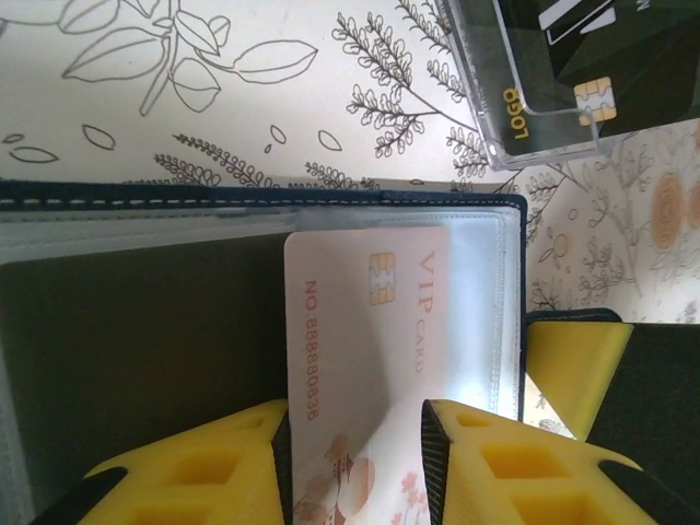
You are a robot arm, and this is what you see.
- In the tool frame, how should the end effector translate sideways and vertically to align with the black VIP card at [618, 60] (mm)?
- It's 63 millimeters right and 71 millimeters up.
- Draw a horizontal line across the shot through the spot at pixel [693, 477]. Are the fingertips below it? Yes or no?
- No.
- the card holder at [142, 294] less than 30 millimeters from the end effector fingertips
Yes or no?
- No
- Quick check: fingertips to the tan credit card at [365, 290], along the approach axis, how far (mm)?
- Approx. 11 millimeters.
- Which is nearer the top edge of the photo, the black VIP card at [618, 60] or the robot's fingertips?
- The black VIP card at [618, 60] is closer to the top edge than the robot's fingertips.
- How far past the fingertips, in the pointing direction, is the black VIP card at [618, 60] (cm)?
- That'd be 4.5 centimeters.
